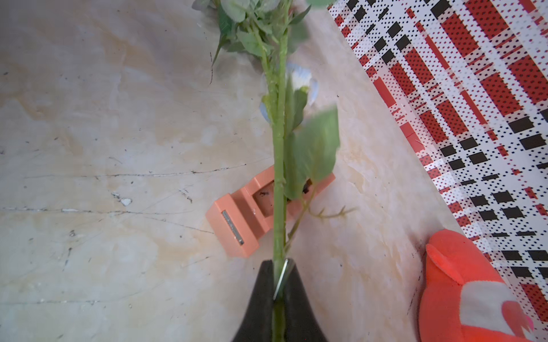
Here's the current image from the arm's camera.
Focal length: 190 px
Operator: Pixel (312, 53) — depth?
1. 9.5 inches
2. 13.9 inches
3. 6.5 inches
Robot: 2.
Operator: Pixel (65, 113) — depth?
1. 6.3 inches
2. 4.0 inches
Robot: 1.
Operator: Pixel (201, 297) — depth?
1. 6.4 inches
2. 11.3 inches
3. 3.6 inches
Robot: 1.
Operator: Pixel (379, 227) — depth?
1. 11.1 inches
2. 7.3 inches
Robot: 1.
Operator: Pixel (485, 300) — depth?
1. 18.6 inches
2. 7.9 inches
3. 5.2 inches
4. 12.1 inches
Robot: 2.
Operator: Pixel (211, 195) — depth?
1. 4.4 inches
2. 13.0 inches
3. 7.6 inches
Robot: 3.
